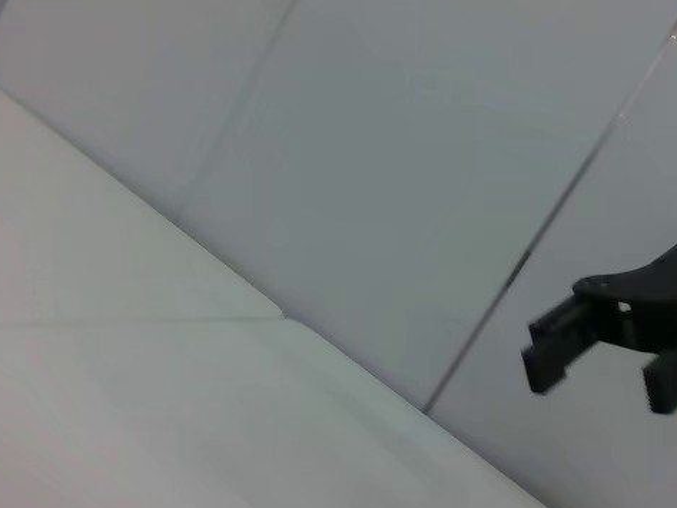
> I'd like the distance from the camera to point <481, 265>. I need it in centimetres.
I'd estimate 88.5 cm.
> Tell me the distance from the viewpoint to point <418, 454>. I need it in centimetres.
Its depth is about 78.7 cm.
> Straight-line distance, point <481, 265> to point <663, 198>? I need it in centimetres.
I'd say 17.7 cm.
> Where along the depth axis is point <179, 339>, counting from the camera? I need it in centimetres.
It's roughly 71.5 cm from the lens.
